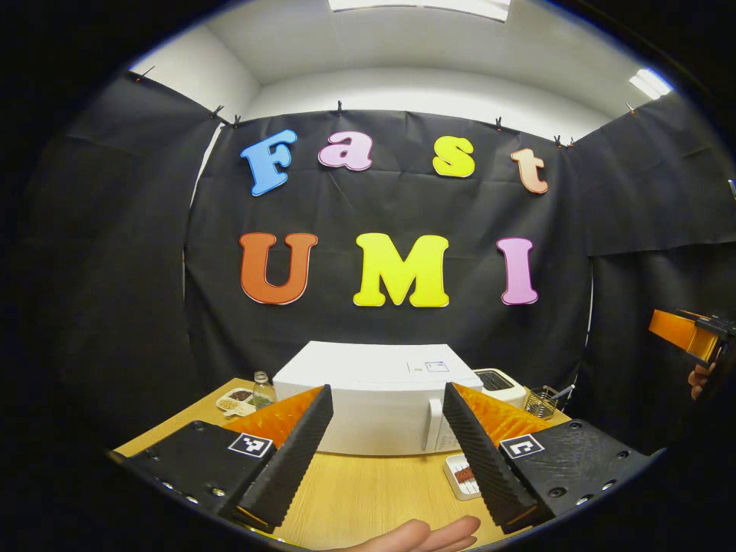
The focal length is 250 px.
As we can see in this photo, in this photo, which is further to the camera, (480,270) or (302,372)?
(480,270)

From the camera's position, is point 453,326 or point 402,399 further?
point 453,326

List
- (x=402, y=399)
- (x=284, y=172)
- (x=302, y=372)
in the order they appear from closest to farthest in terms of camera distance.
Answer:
(x=402, y=399)
(x=302, y=372)
(x=284, y=172)

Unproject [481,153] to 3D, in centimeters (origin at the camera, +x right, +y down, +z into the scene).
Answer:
(48.6, -62.6, 88.1)

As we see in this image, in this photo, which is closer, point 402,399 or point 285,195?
point 402,399

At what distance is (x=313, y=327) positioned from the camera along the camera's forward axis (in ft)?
2.68

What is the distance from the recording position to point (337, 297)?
2.735ft

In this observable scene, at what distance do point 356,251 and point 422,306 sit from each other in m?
0.32

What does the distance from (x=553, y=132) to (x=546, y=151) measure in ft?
0.94

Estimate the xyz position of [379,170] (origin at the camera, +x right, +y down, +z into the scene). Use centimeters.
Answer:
(3.8, -47.1, 88.4)

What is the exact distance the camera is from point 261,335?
2.644 ft

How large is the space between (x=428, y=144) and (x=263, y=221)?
766 mm

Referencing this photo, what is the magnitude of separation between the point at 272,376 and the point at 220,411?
31.1 centimetres

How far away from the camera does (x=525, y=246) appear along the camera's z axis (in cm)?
79.8

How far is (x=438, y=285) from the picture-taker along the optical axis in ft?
2.71

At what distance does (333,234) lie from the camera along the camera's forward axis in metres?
0.86

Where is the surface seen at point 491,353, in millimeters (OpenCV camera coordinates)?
(450, 325, 779)

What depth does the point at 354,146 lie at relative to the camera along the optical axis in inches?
35.02

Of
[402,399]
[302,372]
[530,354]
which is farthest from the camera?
[530,354]

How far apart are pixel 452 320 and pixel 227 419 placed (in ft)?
2.64

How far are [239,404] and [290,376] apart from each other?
35.3cm

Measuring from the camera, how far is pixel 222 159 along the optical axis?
0.84m

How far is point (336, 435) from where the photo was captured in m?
0.37
